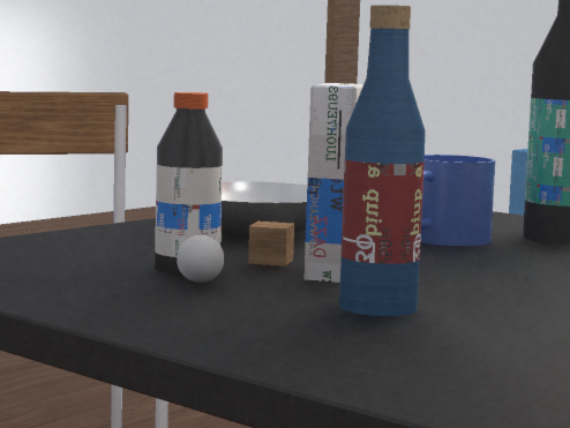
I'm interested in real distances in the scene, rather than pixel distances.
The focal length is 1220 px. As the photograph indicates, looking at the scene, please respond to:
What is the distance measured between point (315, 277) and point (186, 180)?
13.8cm

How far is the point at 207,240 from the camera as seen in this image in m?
1.009

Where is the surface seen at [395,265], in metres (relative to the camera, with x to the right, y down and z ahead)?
(0.082, 0.039, 0.915)

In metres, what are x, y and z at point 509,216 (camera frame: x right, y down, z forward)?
(0.271, 0.003, 1.487)

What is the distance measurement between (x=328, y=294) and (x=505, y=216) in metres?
0.551

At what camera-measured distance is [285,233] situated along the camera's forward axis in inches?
43.52

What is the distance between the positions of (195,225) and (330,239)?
117mm

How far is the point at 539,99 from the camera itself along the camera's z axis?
1288 millimetres

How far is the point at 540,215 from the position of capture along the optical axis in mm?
1296

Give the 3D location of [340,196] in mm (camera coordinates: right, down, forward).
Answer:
(47, -15, 1030)

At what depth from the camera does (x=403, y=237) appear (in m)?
0.914

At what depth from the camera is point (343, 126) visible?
3.352 feet

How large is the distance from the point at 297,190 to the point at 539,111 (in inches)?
11.03

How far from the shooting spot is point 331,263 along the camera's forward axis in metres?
1.039

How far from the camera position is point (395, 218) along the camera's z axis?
910 mm

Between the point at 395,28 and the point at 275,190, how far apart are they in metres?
0.504

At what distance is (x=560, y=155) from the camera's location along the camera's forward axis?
1.278 metres
